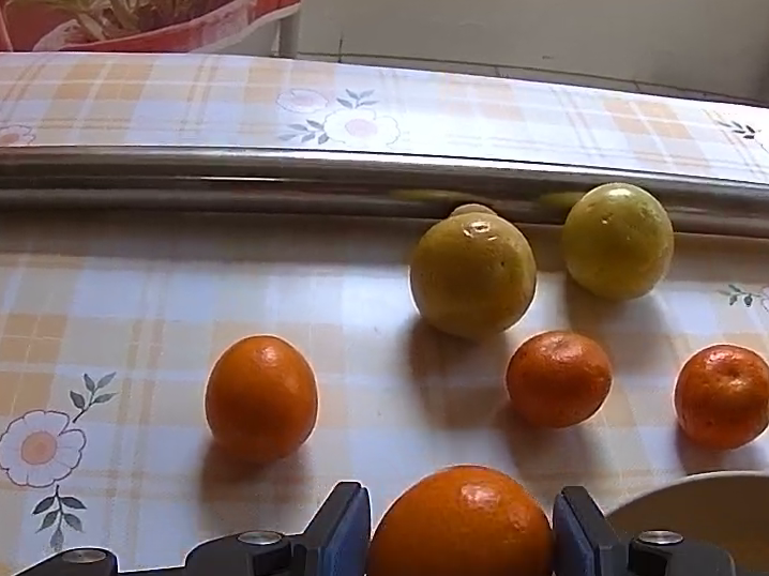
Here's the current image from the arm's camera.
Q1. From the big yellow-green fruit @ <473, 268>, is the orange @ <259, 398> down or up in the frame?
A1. down

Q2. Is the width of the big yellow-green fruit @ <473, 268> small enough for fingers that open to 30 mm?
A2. no

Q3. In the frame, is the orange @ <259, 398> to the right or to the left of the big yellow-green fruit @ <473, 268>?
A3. left

